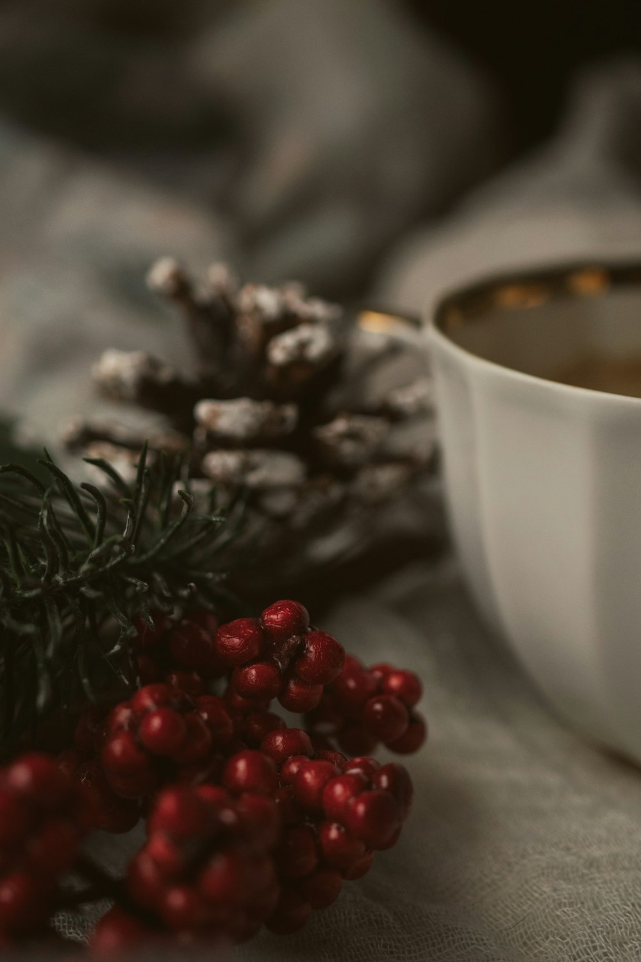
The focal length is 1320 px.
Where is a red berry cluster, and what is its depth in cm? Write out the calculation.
Location: (213, 853)
Endpoints: (176, 930), (257, 753)
Apparent size = √((257 - 176)² + (930 - 753)²) = 195 px
True size ≈ 2.9 cm
Distance from the camera = focal length × true size / apparent size = 1320 × 2.9 / 195 = 19.6 cm
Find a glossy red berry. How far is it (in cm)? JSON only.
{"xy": [180, 814], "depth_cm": 19.3}
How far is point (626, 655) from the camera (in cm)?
27.9
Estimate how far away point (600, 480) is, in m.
0.26
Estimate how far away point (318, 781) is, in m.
0.22
